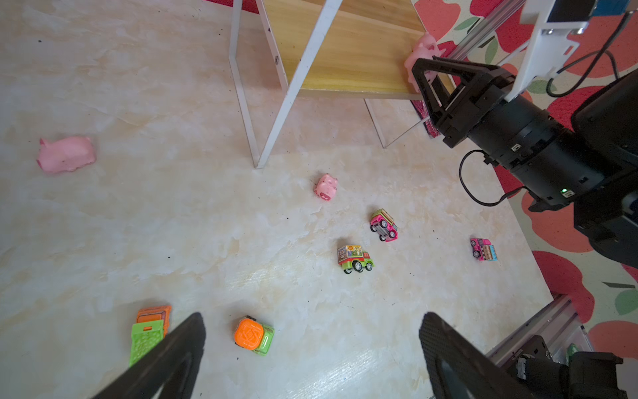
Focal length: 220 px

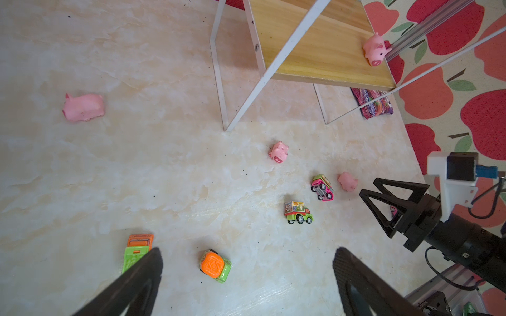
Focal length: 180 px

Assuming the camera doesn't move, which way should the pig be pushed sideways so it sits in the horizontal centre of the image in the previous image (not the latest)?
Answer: right
